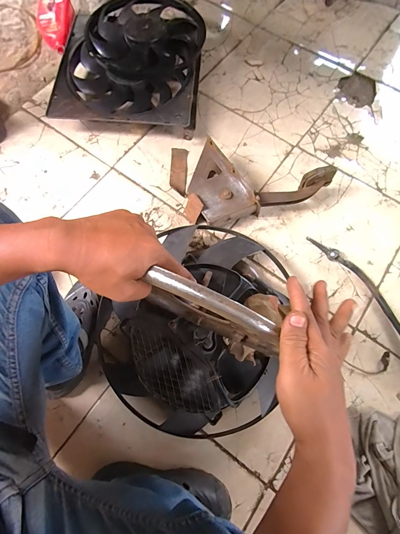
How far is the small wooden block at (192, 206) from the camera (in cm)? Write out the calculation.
Edges: (198, 196), (187, 219)
Real size ≈ 7.1 cm
Apparent size = √((198 − 187)² + (219 − 196)²) = 25 px
Focal length ≈ 270 px
Distance from the camera = focal length × real size ÷ apparent size = 270 × 7.1 ÷ 25 = 76.7 cm
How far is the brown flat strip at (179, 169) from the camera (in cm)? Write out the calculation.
Edges: (183, 148), (180, 195)
Real size ≈ 14.0 cm
Apparent size = √((183 − 180)² + (195 − 148)²) = 47 px
Distance from the camera = focal length × real size ÷ apparent size = 270 × 14.0 ÷ 47 = 80.4 cm
